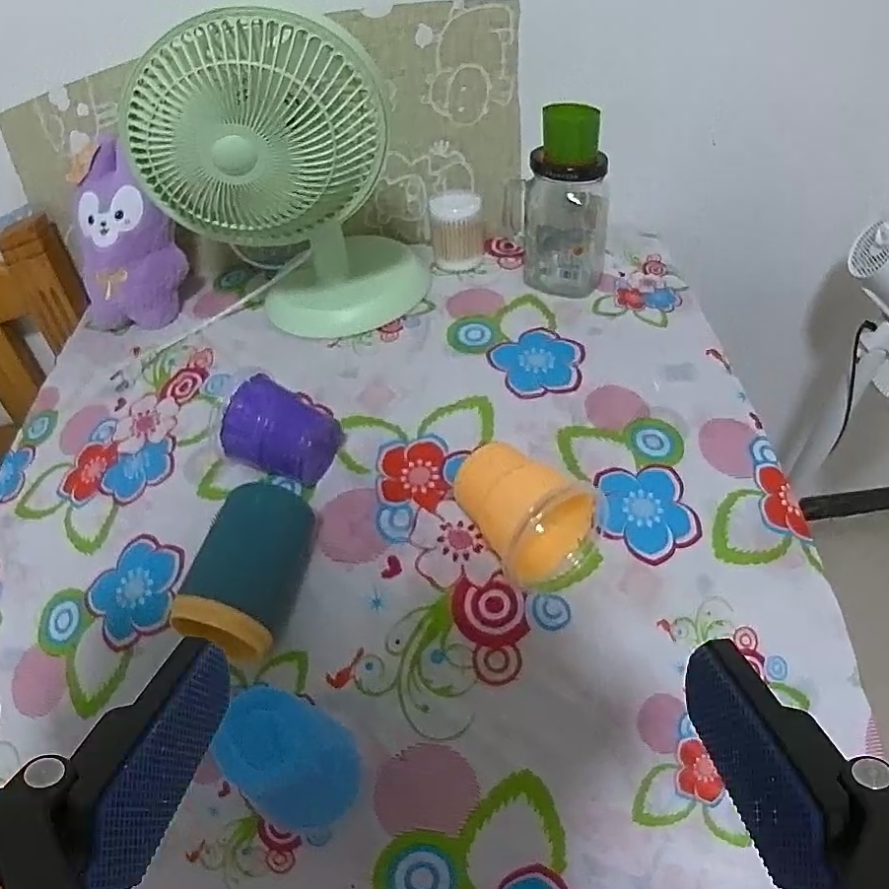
Q: If a text caption were centered exactly between the orange cup near x=529, y=512 and the green fan near x=255, y=130, on which side of the caption would the orange cup near x=529, y=512 be: right or left?
A: Right
Q: Which direction, left or right, should a viewer glance to move from the orange cup near x=529, y=512 over to the green fan near x=255, y=130 in this picture?
A: Left
